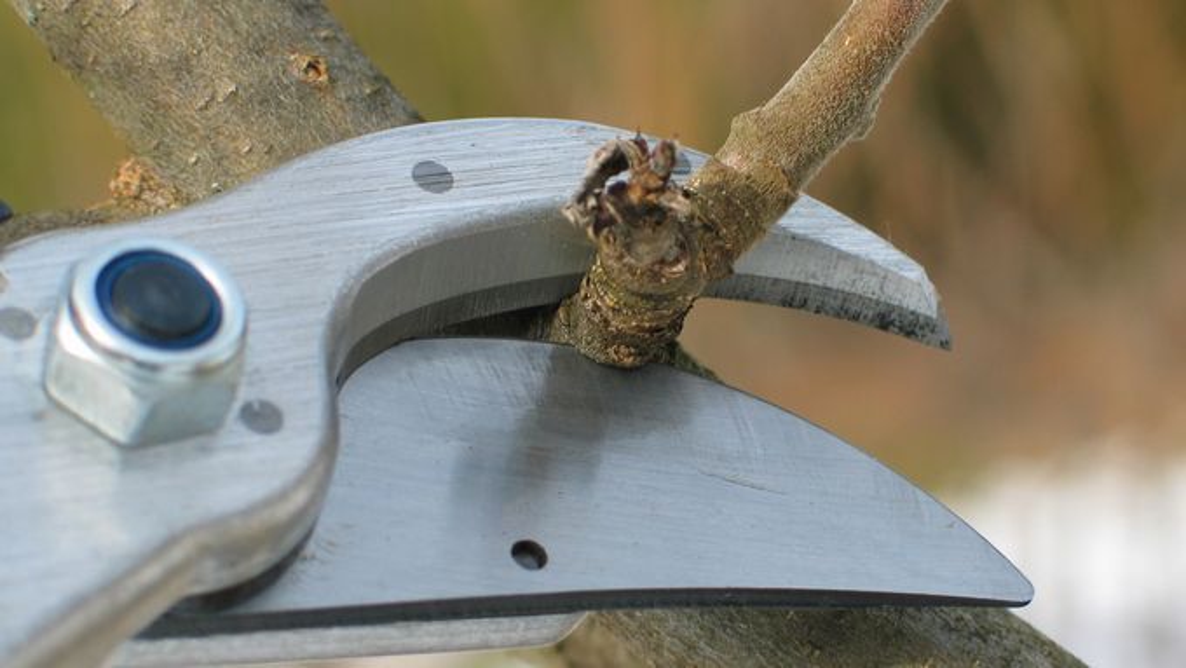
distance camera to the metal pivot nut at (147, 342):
16.5 cm.
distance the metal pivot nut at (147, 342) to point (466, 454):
3.2 cm.
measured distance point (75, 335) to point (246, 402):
1.4 cm.
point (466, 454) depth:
18.9 cm.
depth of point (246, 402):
17.5 cm.
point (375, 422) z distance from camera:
18.9 cm.
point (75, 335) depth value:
16.6 cm.
